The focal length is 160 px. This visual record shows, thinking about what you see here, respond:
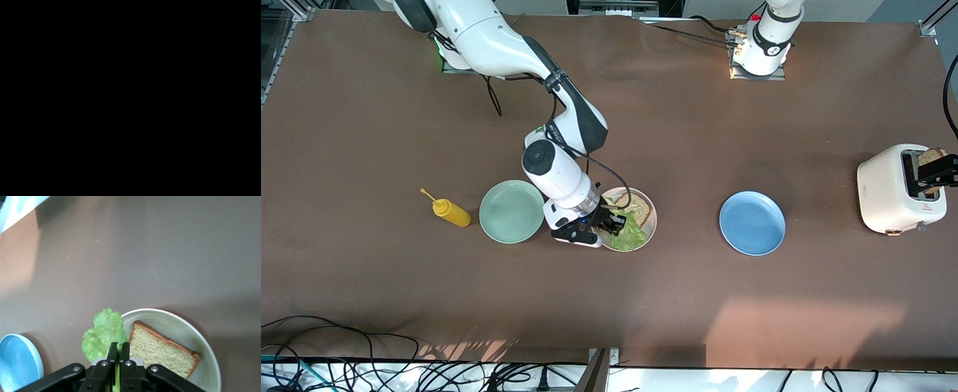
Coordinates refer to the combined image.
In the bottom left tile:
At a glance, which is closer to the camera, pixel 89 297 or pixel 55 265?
pixel 89 297

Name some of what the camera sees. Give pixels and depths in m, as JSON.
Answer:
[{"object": "lettuce", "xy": [102, 335], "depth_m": 0.178}, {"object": "toast", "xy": [163, 351], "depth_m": 0.243}, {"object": "plate", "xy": [205, 359], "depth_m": 0.228}]

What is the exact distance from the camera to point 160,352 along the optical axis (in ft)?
0.803

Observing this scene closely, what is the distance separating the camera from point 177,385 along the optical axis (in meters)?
0.093

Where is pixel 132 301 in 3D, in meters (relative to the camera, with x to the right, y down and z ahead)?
(0.001, 0.013, 0.292)

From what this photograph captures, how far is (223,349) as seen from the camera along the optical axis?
230mm

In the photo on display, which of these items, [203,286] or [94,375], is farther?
[203,286]

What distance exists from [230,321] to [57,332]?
363 mm

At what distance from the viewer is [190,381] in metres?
0.242

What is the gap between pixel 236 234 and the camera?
0.219 meters

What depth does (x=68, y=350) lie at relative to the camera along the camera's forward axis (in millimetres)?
370

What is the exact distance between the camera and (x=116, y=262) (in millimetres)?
305

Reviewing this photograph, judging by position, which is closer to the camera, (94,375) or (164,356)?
(94,375)

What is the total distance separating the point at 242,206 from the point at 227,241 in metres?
0.048

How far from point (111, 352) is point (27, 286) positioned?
16.00 inches

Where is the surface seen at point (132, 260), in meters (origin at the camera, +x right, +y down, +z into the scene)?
(0.001, -0.063, 0.290)

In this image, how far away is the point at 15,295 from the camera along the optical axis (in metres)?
0.457

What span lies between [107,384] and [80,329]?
0.266 meters
